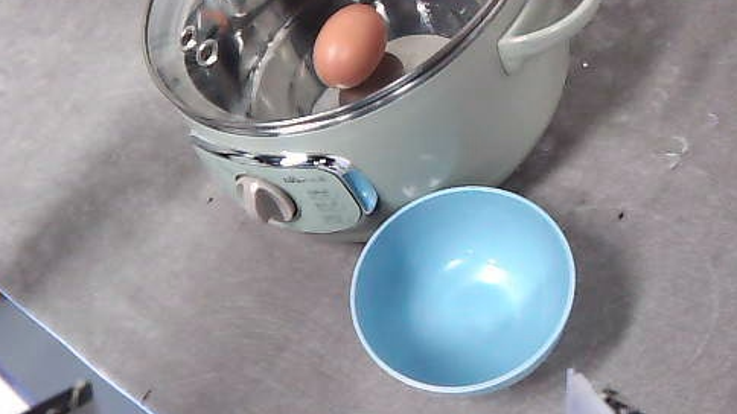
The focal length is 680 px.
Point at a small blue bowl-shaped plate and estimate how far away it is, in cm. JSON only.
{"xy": [463, 286], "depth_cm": 41.4}
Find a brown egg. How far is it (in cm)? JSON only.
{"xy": [350, 44], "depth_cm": 43.0}
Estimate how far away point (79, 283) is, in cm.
54.7
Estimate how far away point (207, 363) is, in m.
0.467
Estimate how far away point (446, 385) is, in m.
0.370
